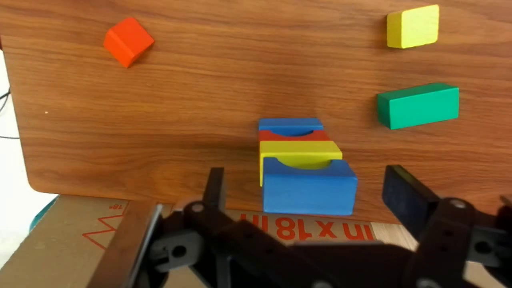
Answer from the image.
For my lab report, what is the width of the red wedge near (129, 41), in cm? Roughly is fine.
Looks like 4 centimetres.

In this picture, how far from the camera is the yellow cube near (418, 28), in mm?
It's 237 millimetres away.

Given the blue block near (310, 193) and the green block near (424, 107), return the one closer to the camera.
The blue block is nearer the lens.

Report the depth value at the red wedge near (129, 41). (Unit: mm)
258 millimetres from the camera.

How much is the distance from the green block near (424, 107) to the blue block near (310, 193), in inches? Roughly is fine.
Best guess: 6 inches.

